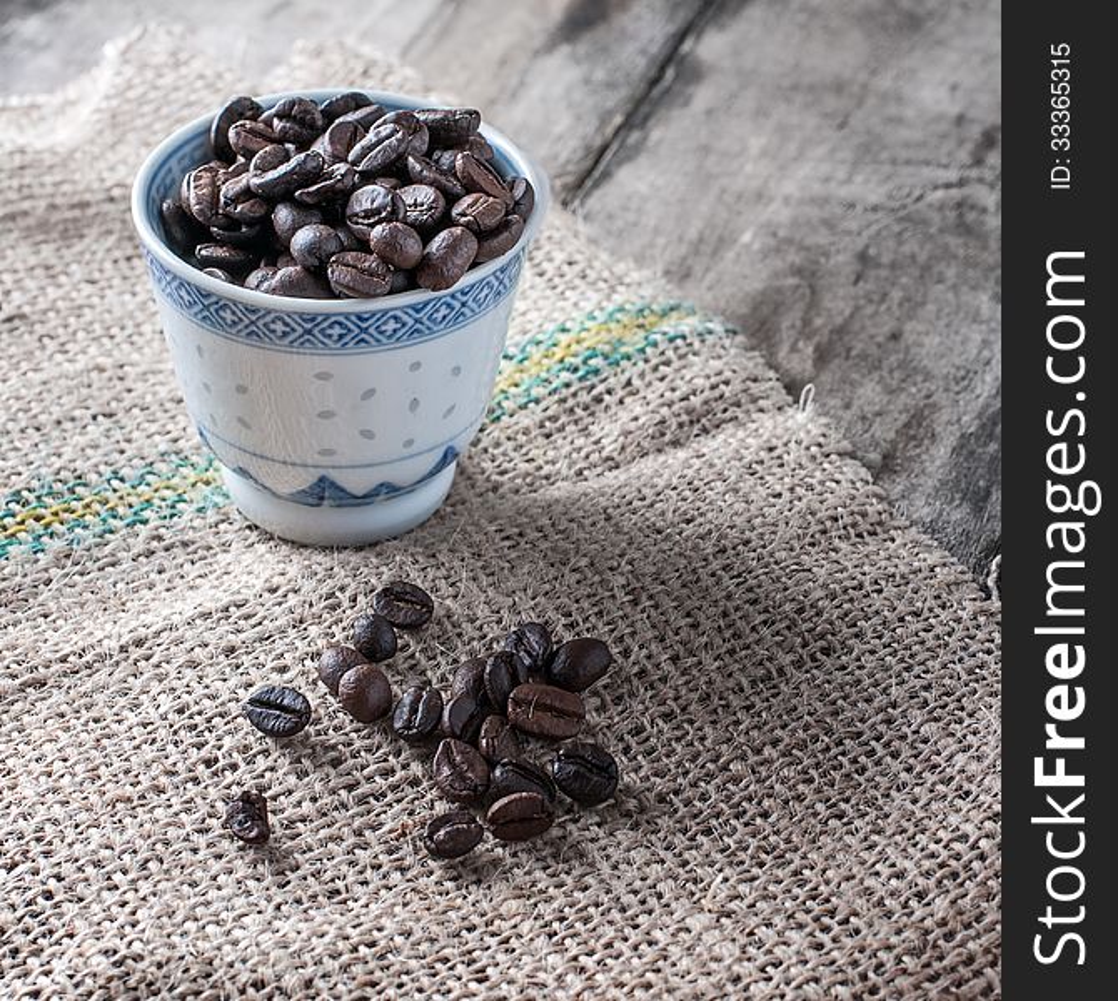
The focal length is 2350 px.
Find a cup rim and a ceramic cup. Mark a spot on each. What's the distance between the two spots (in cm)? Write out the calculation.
Cup rim: at (326, 304), depth: about 33.5 cm
Ceramic cup: at (332, 371), depth: about 34.4 cm
Offset across the image: about 0.9 cm
Depth offset = 34.4 - 33.5 = 0.9 cm
Total distance = sqrt(offset across the image^2 + depth offset^2) = sqrt(0.9^2 + 0.9^2) = 1.3 cm
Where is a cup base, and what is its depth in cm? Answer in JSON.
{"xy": [337, 518], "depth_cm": 37.5}
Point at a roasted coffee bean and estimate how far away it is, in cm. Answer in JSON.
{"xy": [546, 711], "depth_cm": 34.8}
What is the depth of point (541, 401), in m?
0.409
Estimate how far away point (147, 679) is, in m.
0.356
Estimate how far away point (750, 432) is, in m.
0.402
